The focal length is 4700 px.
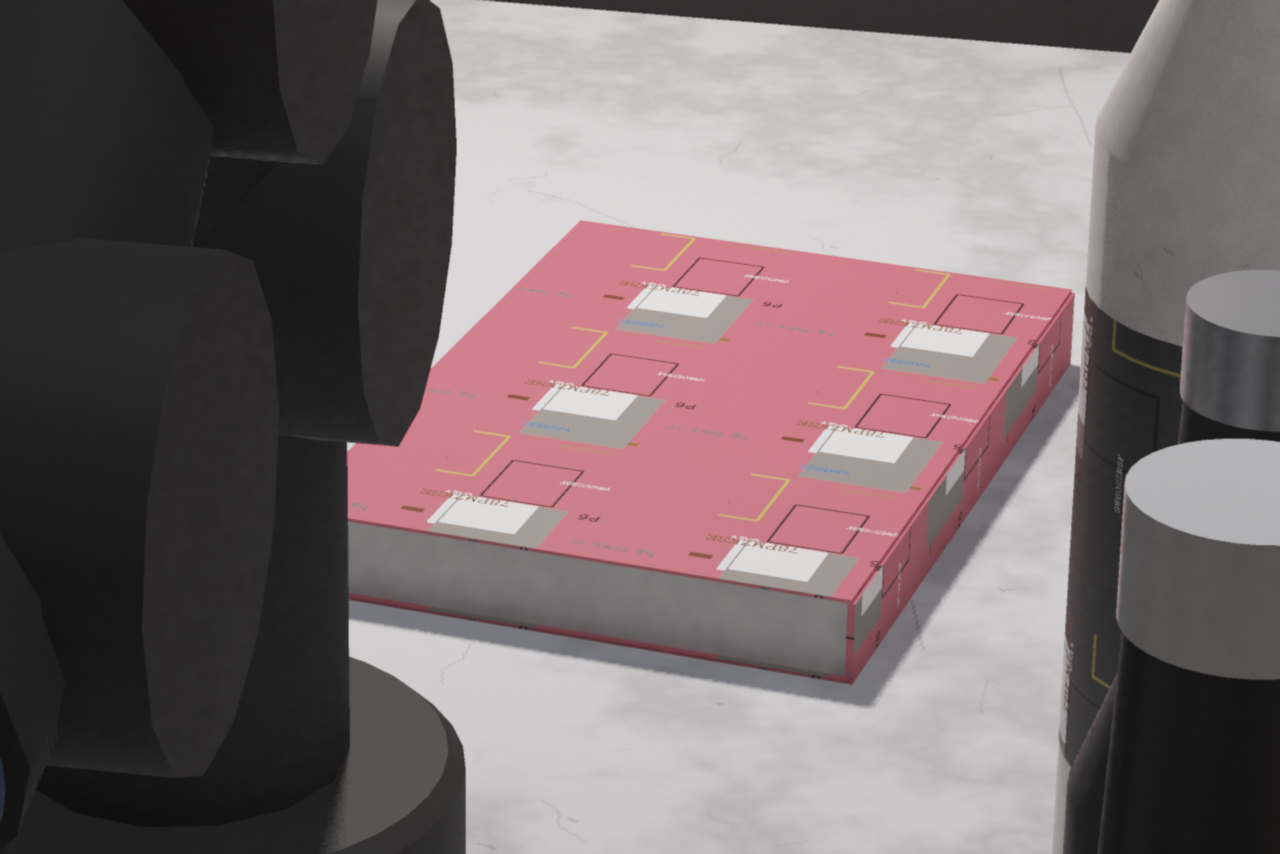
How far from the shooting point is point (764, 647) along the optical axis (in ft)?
3.853

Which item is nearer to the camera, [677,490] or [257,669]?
[257,669]

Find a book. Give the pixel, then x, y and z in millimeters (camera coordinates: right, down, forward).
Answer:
(705, 448), at (17, 6, 1242)

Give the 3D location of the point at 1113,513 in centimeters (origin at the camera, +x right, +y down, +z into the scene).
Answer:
(10.2, 1.9, 100.8)

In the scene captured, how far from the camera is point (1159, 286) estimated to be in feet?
3.215

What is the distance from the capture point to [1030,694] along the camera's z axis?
45.86 inches

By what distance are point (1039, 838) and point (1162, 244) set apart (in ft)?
0.593

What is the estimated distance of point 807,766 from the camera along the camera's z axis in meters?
1.128

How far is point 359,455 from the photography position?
123.4 centimetres

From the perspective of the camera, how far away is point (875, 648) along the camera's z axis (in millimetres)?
1185

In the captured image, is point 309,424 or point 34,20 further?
point 309,424

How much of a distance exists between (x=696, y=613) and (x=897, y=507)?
0.067 metres

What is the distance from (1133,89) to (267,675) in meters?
0.224

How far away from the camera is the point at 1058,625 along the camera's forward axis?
3.940ft

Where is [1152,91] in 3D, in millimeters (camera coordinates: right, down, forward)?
(107, -70, 977)

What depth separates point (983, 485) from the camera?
127.5 cm

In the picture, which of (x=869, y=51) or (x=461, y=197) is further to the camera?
(x=869, y=51)

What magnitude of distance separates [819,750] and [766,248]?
10.78 inches
